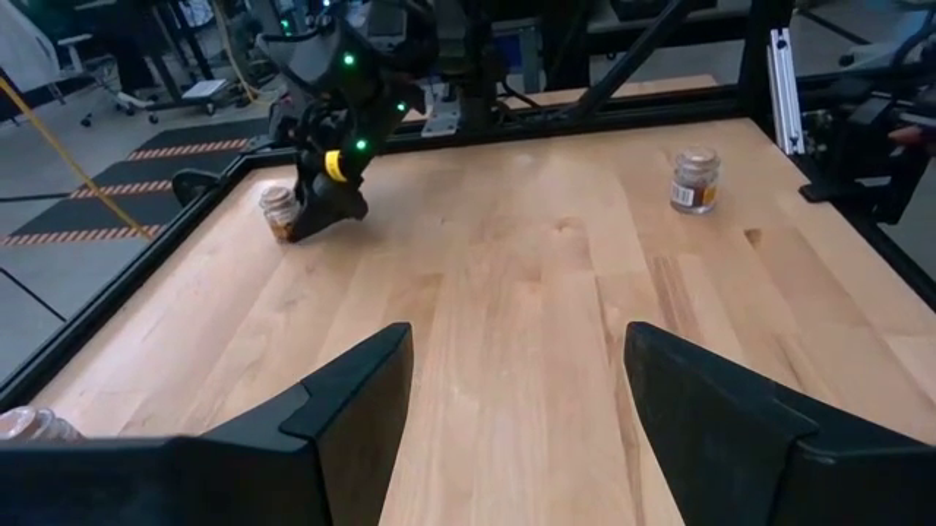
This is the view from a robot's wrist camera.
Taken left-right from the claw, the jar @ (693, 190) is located twenty-one centimetres right.
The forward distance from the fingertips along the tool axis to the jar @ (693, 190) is thirty-six centimetres.
